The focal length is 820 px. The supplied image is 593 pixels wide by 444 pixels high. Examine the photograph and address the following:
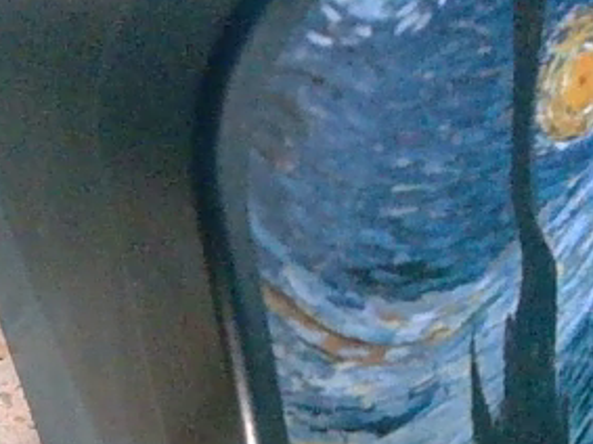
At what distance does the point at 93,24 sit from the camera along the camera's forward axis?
6.7 centimetres

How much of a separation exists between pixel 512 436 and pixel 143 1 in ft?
0.183

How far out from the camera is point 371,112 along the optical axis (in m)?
0.060

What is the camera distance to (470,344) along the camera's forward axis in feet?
0.246

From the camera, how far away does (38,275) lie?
9.4 centimetres

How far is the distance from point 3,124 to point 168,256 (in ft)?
0.117

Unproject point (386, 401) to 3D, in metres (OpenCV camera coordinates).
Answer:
(0.008, 0.015, 0.070)

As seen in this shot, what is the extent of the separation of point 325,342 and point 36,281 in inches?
1.85

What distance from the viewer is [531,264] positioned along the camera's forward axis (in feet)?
0.256

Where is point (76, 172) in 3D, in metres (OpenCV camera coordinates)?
(-0.020, -0.004, 0.073)

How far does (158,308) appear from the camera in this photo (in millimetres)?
67

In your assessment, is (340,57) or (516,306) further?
(516,306)

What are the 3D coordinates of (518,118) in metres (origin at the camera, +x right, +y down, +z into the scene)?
(0.019, -0.009, 0.071)

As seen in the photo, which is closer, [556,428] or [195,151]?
[195,151]

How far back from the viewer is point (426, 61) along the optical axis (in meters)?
0.062

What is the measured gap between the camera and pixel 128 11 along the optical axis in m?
0.064

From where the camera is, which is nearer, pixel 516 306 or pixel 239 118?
pixel 239 118

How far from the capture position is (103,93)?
64 mm

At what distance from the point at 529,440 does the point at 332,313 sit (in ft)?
0.119
